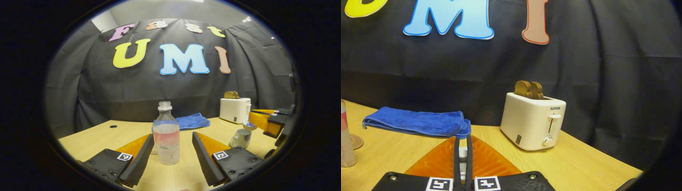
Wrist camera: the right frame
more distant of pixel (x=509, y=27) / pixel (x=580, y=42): pixel (x=580, y=42)
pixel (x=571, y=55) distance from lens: 66.7 centimetres
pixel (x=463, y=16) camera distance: 47.7 centimetres
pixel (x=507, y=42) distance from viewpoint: 55.7 centimetres
